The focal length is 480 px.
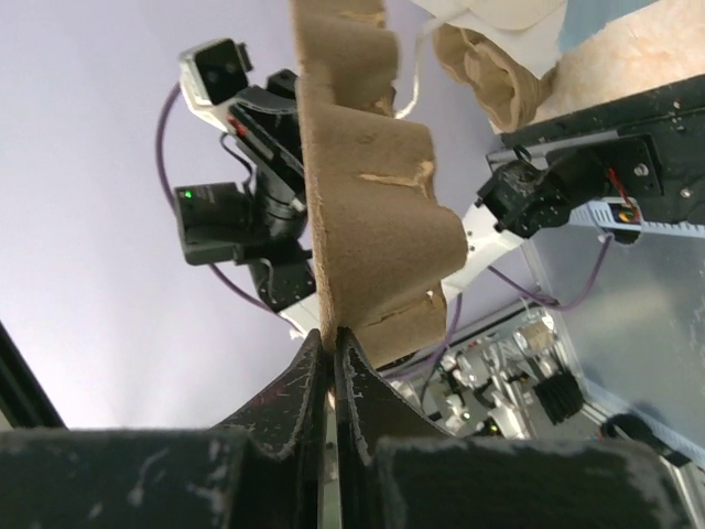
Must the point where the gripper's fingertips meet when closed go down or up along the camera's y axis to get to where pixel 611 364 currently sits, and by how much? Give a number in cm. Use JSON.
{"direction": "down", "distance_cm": 14.8}

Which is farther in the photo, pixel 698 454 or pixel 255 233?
pixel 698 454

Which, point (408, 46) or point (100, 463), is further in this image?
point (408, 46)

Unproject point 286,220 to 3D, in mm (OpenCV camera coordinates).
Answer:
(-58, -38, 421)

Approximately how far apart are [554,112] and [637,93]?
0.15 meters

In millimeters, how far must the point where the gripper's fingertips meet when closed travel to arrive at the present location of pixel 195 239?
285

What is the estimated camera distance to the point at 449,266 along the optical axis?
163 millimetres

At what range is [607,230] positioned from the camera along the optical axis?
2.115ft

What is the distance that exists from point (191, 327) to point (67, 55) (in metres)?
0.51

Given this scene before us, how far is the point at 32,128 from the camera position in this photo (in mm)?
790

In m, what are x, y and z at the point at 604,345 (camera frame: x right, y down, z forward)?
(0.425, 0.137, 0.805)

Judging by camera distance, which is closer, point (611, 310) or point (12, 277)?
point (611, 310)

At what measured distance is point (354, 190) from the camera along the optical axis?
0.510 feet

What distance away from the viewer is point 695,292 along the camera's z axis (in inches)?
21.20

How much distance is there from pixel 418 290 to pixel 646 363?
69.5 centimetres

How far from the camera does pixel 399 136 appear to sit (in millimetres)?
174

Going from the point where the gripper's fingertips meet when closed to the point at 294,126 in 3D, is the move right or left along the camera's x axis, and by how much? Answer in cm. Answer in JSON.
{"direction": "left", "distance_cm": 3.6}

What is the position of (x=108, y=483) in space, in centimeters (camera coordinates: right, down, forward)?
(-1.6, 1.4, 3.0)

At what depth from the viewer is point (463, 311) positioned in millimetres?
973

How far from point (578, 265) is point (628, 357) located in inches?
6.40

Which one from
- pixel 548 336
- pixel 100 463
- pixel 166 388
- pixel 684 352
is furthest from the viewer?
pixel 548 336

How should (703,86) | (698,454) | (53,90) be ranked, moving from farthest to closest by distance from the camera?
(53,90)
(698,454)
(703,86)

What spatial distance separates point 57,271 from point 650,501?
96.5 centimetres

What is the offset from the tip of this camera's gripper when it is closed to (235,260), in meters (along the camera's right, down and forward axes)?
(-0.103, -0.025, 0.291)

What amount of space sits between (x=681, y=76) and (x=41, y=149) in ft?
2.97

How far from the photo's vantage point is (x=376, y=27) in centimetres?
22.4

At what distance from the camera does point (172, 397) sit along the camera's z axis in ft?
2.92
